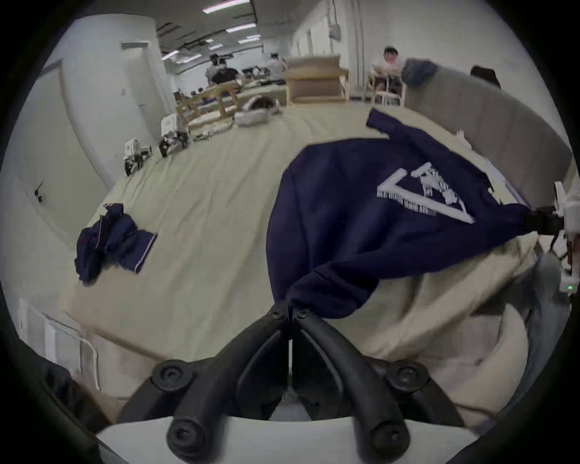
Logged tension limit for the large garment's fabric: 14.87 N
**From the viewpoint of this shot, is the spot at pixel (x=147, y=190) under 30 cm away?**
nope

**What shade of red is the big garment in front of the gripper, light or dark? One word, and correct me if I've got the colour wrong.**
Navy

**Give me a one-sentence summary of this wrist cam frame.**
A black gripper is at the edge of a navy garment spread on a beige-covered surface, with a smaller dark garment to the left and people in the background of a bright room.

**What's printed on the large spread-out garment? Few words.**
White angular graphic with lettering

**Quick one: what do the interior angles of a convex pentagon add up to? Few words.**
540 degrees

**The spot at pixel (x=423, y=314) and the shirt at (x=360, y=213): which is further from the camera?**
the shirt at (x=360, y=213)

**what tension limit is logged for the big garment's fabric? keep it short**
14.87 N

